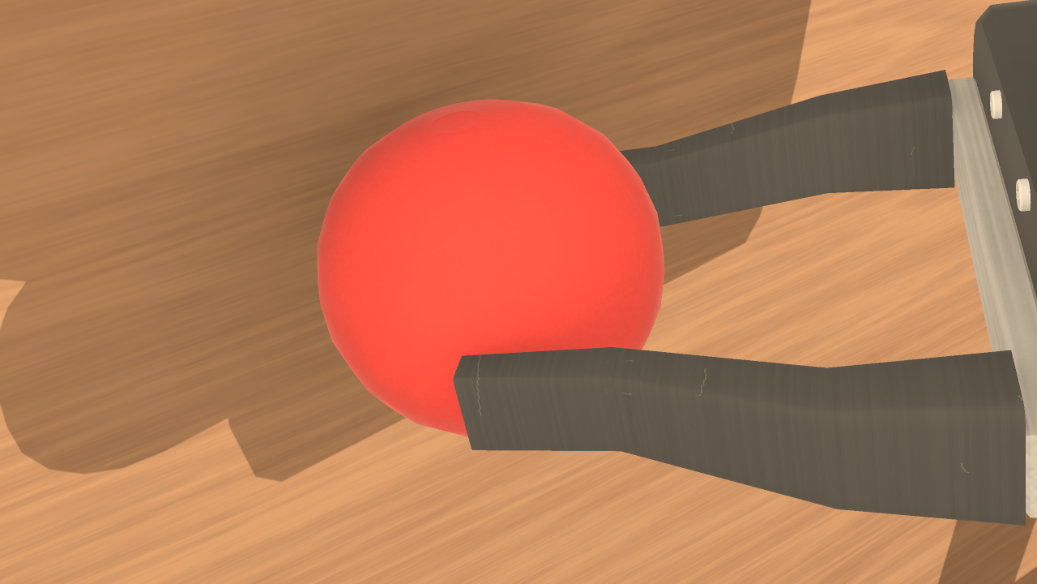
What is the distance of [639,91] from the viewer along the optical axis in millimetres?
302

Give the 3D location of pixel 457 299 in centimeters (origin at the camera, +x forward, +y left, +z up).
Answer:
(21.1, 1.0, -0.1)

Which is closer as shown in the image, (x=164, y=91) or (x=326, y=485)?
(x=164, y=91)

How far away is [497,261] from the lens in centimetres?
21.0

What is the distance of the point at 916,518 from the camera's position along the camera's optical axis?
1.712 ft

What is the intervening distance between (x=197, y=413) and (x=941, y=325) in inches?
11.22

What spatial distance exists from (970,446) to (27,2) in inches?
6.24

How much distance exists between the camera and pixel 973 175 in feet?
0.758

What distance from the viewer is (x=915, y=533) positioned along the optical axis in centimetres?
52.9

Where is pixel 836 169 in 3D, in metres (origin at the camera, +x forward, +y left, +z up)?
(0.266, -0.066, 0.025)

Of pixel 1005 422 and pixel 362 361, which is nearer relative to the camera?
pixel 1005 422

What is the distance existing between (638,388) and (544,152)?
47 mm

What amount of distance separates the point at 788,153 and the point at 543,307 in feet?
0.259

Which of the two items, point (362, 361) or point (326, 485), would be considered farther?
point (326, 485)

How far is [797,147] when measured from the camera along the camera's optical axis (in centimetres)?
26.3

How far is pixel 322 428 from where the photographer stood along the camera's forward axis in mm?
292

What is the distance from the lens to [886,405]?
0.176 metres

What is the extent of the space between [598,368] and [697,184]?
0.247 feet

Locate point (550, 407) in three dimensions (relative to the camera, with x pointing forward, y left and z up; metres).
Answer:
(0.205, -0.005, -0.018)

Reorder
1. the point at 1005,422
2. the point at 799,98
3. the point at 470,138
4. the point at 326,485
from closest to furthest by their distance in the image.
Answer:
1. the point at 1005,422
2. the point at 470,138
3. the point at 326,485
4. the point at 799,98

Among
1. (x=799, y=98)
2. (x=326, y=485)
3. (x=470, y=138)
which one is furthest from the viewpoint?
(x=799, y=98)

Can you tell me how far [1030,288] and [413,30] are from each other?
0.126 meters

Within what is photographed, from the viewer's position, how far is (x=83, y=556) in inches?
10.55
